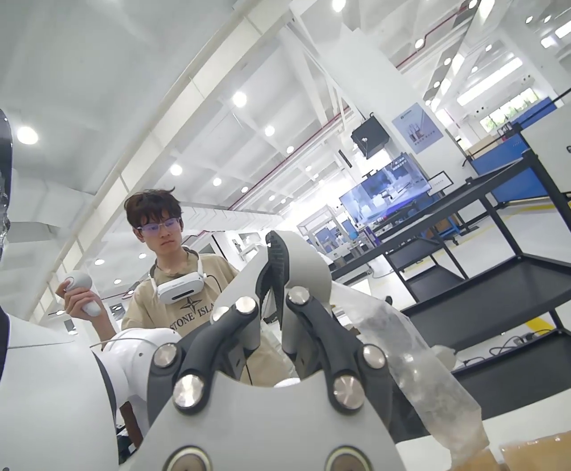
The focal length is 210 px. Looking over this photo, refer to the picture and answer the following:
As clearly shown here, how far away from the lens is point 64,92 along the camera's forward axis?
7.459 feet

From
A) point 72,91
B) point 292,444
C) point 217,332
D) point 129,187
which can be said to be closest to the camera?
point 292,444

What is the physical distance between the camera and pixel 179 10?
223.1cm

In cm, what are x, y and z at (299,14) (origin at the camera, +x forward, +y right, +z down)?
(240.5, 27.6, -271.3)

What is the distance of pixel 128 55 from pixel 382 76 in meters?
3.266

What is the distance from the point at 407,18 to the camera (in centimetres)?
343.1

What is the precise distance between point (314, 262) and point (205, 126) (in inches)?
150.88

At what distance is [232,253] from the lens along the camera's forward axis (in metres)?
5.405

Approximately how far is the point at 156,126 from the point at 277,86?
2.013 m

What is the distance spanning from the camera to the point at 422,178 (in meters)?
2.881

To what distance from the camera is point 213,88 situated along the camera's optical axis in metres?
2.702

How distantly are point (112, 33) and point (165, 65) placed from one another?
0.646 meters

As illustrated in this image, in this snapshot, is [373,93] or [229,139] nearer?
[373,93]

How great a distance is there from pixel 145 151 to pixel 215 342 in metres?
3.742

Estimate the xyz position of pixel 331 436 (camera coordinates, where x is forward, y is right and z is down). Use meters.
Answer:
(0.050, 0.013, 0.047)

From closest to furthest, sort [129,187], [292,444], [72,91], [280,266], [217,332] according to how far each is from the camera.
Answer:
[292,444], [217,332], [280,266], [72,91], [129,187]

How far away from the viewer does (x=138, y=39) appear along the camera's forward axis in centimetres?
226.8

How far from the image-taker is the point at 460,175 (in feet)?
9.350

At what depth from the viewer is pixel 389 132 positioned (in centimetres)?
307.9

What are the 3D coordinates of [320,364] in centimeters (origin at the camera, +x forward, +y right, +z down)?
(7.0, 1.4, 4.1)

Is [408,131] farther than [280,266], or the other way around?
[408,131]

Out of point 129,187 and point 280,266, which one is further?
point 129,187

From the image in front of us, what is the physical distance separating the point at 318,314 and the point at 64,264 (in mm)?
5112
